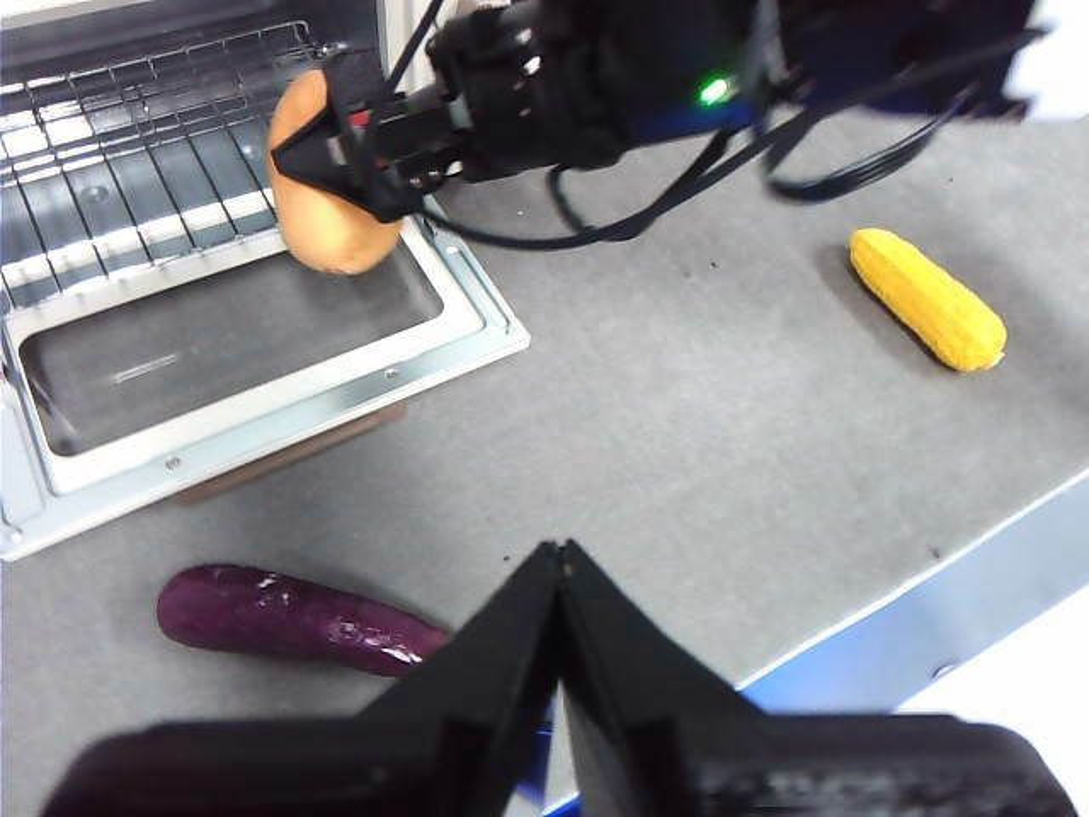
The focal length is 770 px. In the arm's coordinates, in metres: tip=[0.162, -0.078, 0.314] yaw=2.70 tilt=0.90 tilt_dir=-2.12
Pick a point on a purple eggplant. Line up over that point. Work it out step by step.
Purple eggplant: at (232, 608)
Where the gripper would land: (481, 788)
Offset right in the picture ≈ -0.128 m
Offset up in the picture ≈ 0.077 m
Picture right, in the arm's axes = (cos(yaw), sin(yaw)) = (cos(2.70), sin(2.70)) = (-0.904, 0.427)
Picture up, in the arm's axes = (-sin(yaw), cos(yaw)) = (-0.427, -0.904)
Move = offset right × picture right + offset up × picture up = -0.128 × (-0.904, 0.427) + 0.077 × (-0.427, -0.904) = (0.083, -0.124) m
Target = tip + move = (0.162, -0.078) + (0.083, -0.124) = (0.245, -0.202) m
Length of the move = √(0.083² + (-0.124)²) = 0.149 m
Lined up before the move (within 0.02 m)? 0.149 ≥ 0.02, so no
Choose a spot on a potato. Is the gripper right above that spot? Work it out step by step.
Potato: at (334, 237)
Where the gripper would land: (481, 788)
Offset right in the picture ≈ -0.086 m
Offset up in the picture ≈ 0.225 m
Picture right, in the arm's axes = (cos(yaw), sin(yaw)) = (cos(2.70), sin(2.70)) = (-0.904, 0.427)
Picture up, in the arm's axes = (-sin(yaw), cos(yaw)) = (-0.427, -0.904)
Move = offset right × picture right + offset up × picture up = -0.086 × (-0.904, 0.427) + 0.225 × (-0.427, -0.904) = (-0.018, -0.240) m
Target = tip + move = (0.162, -0.078) + (-0.018, -0.240) = (0.144, -0.318) m
Length of the move = √((-0.018)² + (-0.240)²) = 0.241 m
Lined up (within 0.02 m)? 0.241 ≥ 0.02, so no
